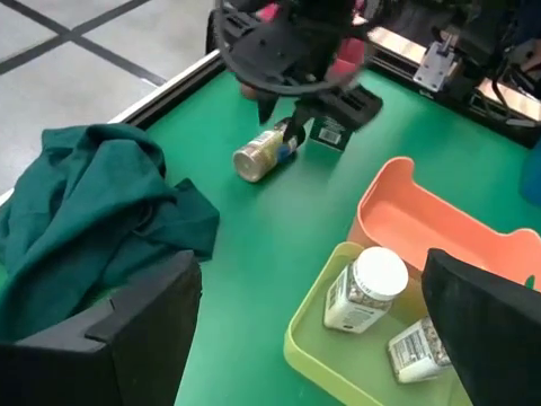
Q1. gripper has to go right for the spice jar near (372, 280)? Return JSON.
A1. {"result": true}

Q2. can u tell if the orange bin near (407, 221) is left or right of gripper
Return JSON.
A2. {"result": "right"}

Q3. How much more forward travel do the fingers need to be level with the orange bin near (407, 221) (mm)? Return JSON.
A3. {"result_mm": 364}

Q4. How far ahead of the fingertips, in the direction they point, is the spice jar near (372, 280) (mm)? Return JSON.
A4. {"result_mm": 173}

